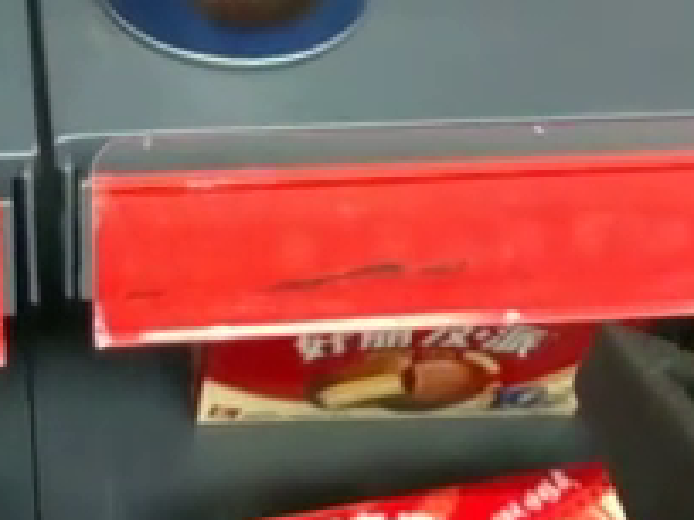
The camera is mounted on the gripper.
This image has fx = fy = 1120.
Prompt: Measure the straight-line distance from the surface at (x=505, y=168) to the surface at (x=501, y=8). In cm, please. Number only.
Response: 4.6

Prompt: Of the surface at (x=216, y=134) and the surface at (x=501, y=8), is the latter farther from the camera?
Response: Yep

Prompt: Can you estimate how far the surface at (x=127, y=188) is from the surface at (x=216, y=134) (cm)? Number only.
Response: 2.3

